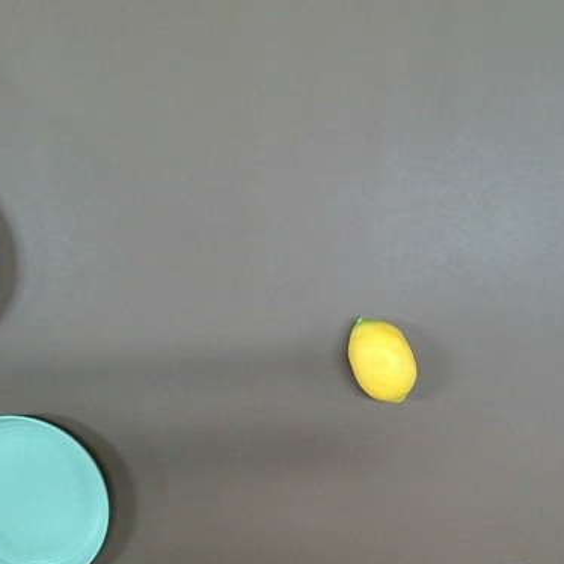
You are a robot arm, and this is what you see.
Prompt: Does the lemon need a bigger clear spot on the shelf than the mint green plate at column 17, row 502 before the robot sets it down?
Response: no

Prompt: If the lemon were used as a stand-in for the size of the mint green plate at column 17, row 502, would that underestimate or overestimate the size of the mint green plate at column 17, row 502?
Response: underestimate

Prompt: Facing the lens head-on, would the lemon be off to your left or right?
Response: left

